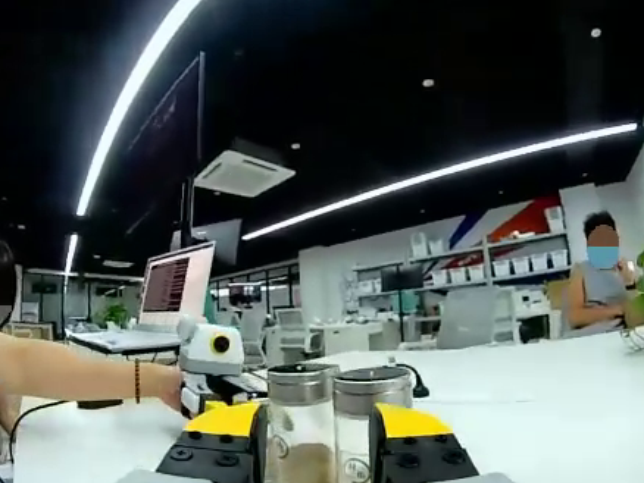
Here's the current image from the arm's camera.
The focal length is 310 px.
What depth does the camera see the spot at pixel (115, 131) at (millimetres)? 2204 millimetres
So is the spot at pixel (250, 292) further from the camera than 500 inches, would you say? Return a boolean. False
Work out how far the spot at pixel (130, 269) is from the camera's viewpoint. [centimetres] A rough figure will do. 456 centimetres
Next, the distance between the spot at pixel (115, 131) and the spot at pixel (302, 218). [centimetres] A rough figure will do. 314 centimetres
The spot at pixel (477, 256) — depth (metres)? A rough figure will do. 4.86 metres
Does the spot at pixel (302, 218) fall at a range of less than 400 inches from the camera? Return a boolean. True
